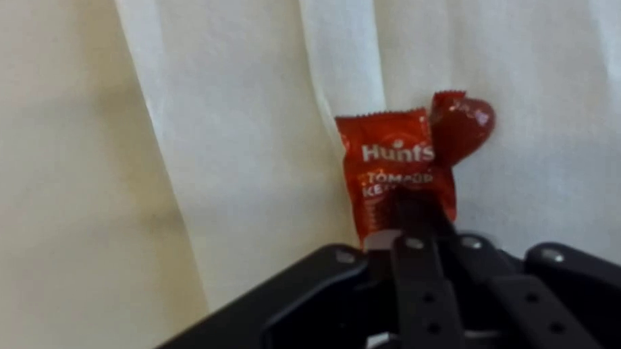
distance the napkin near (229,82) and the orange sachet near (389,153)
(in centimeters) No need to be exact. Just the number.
6
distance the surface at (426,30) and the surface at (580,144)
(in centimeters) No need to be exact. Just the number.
7
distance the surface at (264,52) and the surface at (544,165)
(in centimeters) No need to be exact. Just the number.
10
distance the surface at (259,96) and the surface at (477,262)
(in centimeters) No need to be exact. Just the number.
8
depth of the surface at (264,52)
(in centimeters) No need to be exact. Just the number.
15
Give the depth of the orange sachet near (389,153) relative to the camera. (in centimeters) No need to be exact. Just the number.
16
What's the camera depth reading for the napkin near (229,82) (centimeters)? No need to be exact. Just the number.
16
